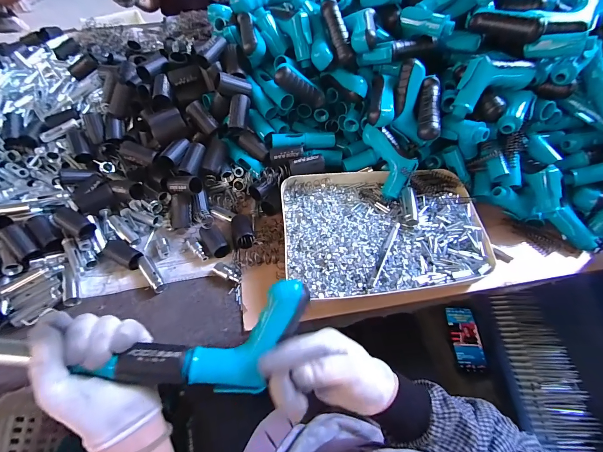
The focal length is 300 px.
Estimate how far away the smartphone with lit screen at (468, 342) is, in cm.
72.8
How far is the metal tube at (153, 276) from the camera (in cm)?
49.6
